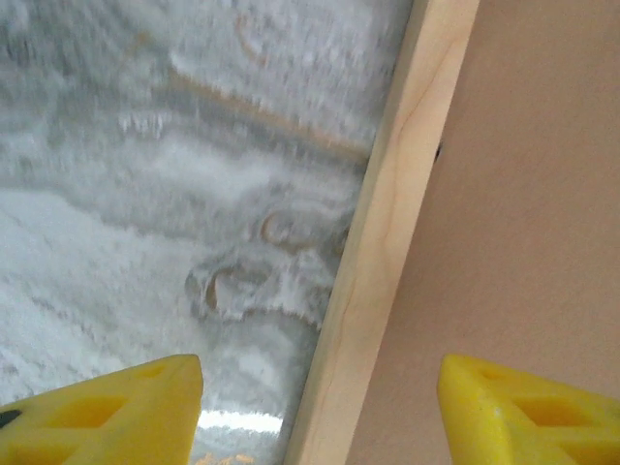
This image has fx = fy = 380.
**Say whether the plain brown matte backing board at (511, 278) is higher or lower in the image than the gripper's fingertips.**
In the image, the plain brown matte backing board at (511, 278) appears higher than the gripper's fingertips.

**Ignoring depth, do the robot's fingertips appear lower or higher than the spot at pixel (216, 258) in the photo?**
In the photo, the robot's fingertips appear lower than the spot at pixel (216, 258).

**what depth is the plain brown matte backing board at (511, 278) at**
I'd say 13.6 cm.

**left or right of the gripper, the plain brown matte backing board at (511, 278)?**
It's right for the plain brown matte backing board at (511, 278).

